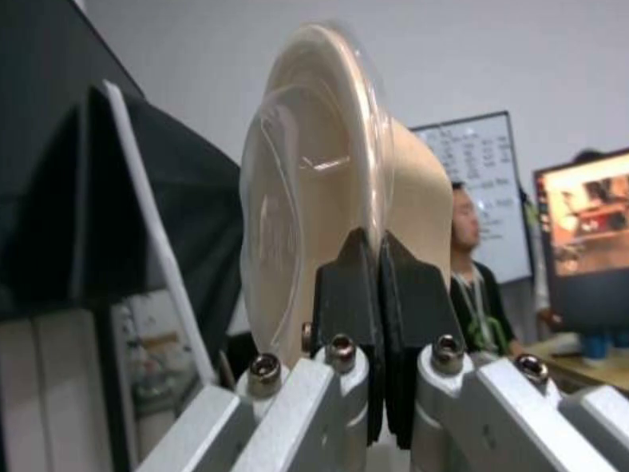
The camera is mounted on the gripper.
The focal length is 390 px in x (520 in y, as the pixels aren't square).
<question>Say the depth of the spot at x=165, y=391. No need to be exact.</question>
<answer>Approx. 5 ft</answer>
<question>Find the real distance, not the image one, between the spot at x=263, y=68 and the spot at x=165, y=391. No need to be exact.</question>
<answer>Approx. 6 ft</answer>
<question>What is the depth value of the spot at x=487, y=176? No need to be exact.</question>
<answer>Approx. 8 ft</answer>
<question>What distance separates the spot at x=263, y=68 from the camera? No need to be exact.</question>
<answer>Approx. 9 ft</answer>
